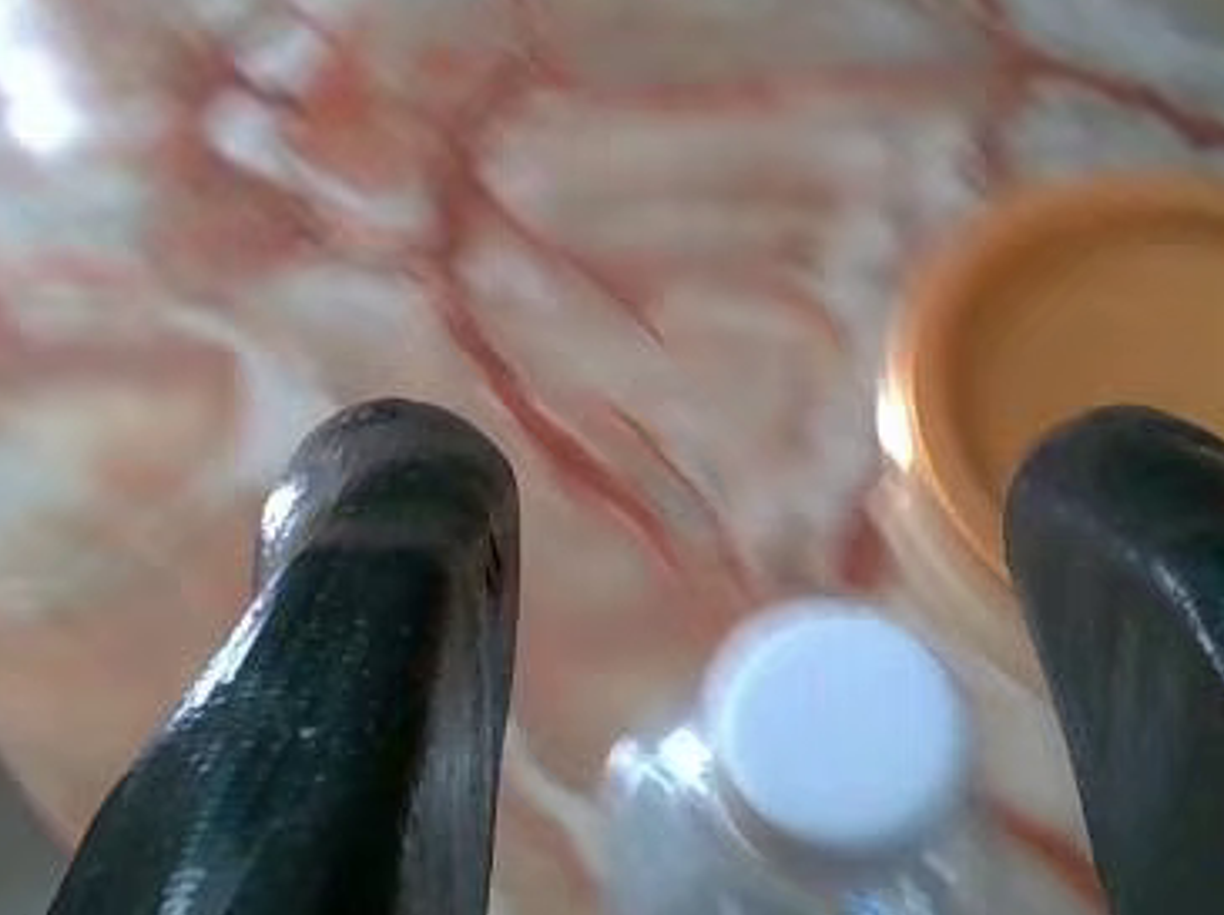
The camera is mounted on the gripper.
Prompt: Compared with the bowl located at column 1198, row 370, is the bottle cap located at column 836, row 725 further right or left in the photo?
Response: left

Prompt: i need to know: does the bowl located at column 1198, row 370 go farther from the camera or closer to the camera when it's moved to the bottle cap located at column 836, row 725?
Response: closer

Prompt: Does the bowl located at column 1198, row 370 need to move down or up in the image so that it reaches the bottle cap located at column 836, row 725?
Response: down

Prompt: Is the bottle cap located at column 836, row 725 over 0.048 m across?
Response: No

